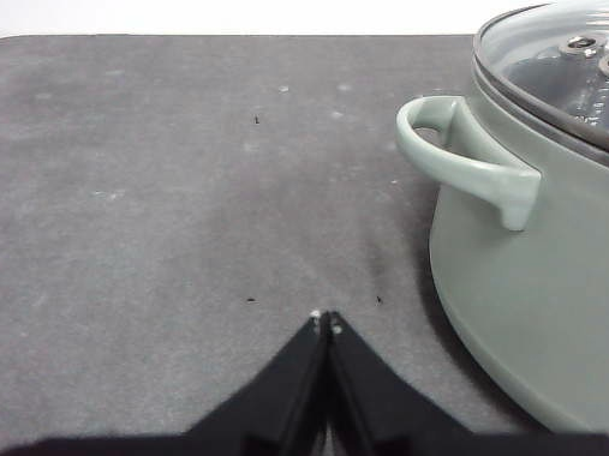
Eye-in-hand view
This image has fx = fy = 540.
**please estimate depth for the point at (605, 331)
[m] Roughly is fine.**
About 0.18 metres.

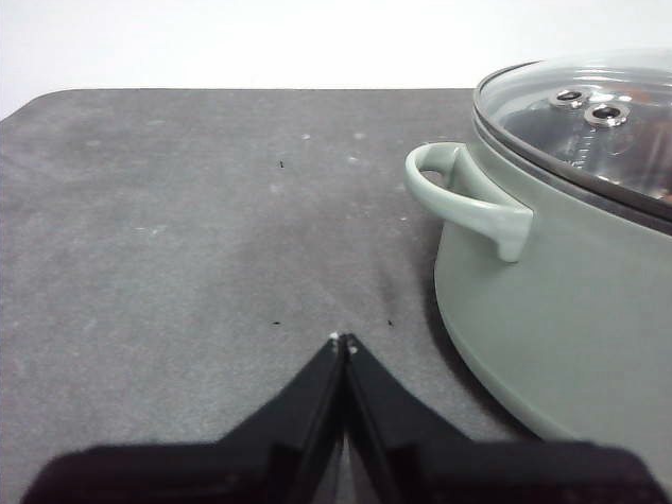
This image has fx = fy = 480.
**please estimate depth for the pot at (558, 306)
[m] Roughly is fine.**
About 0.19 metres.

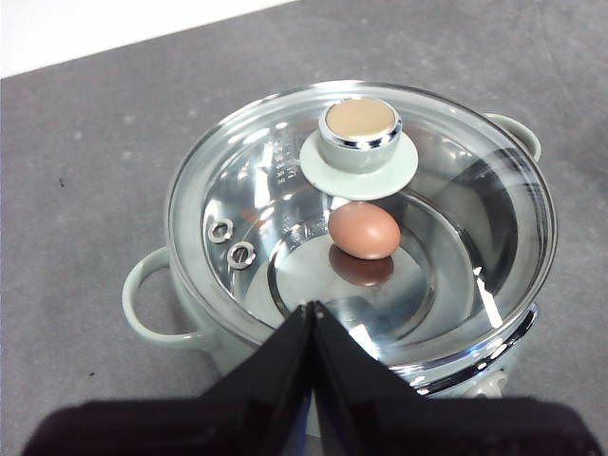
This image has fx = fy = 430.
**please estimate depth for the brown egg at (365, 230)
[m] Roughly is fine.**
About 0.30 metres.

